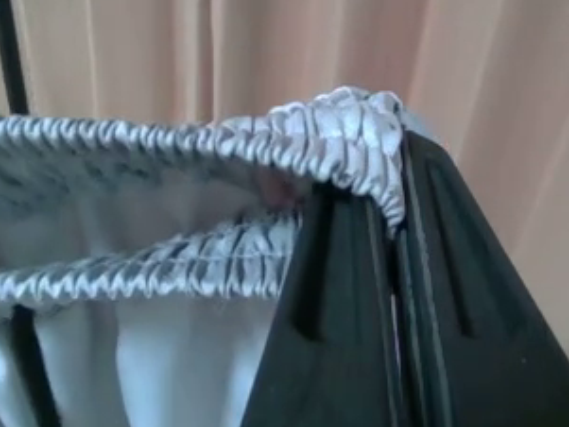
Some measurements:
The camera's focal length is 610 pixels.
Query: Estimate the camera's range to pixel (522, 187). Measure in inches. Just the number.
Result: 33
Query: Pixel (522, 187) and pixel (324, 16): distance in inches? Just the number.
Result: 15
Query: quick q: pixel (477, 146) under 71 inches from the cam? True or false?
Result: true
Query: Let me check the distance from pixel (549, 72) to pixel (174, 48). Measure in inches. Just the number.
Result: 22
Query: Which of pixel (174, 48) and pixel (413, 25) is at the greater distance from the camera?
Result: pixel (174, 48)
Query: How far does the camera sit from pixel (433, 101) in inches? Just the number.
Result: 33
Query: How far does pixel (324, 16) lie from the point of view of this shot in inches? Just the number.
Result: 33
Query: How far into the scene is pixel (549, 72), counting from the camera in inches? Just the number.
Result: 29
